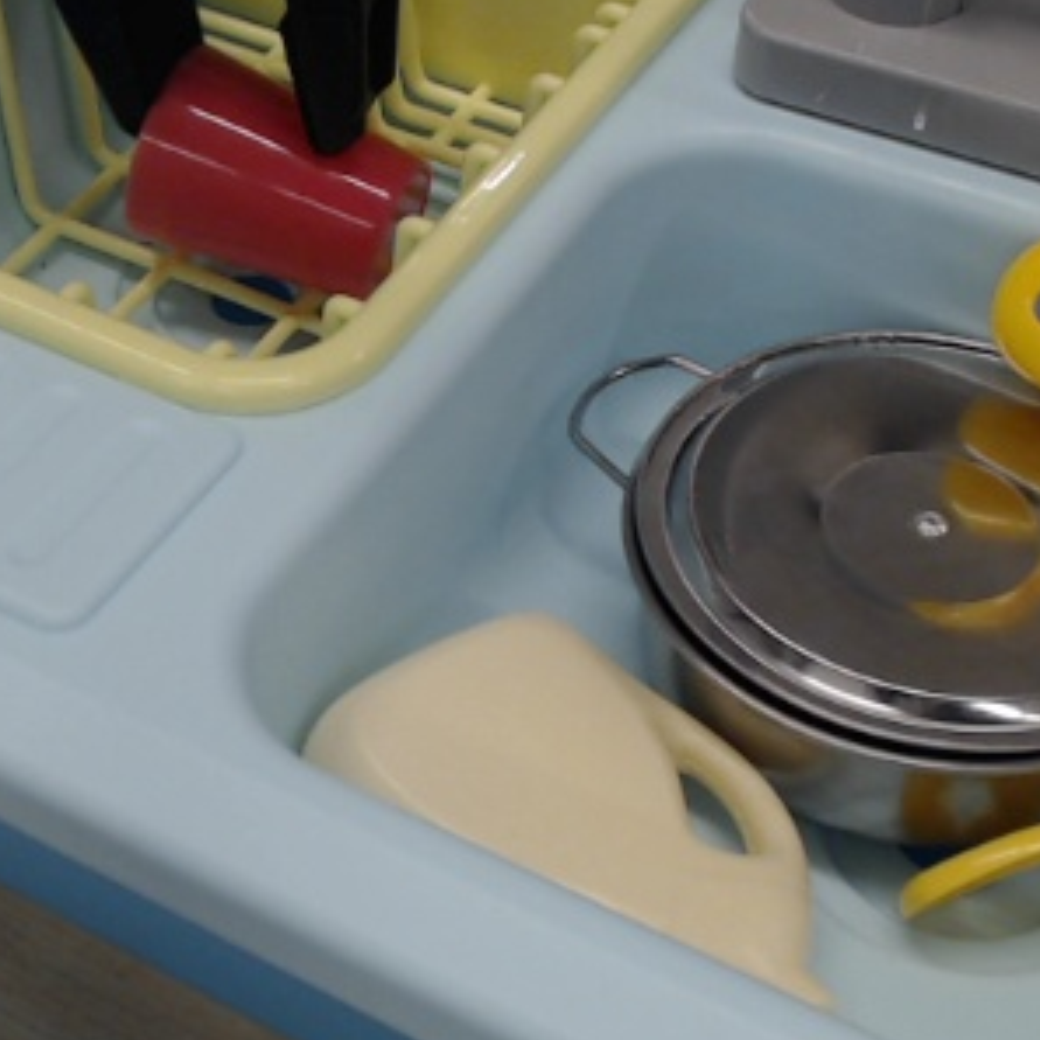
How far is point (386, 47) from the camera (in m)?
0.430
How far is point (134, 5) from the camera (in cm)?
43.1
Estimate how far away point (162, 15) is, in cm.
43.9
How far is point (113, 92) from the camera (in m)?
0.433
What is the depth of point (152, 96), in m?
0.439
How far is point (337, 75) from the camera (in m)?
0.410
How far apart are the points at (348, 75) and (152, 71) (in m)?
0.049
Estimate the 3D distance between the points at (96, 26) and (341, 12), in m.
0.053
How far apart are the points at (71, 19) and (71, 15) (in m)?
0.001
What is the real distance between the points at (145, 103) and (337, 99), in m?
0.045
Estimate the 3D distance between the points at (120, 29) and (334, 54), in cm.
4.6
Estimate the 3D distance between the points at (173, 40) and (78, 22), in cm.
2.9
